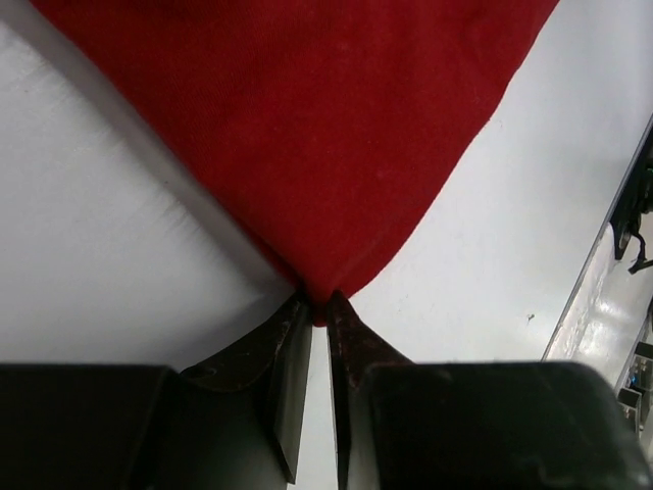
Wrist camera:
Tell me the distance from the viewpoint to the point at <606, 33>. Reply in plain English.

About 32.2 cm from the camera.

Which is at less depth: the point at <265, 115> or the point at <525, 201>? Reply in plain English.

The point at <265, 115> is closer to the camera.

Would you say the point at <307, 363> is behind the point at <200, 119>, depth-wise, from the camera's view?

Yes.

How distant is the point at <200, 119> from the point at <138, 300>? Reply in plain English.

I get 5.0 cm.

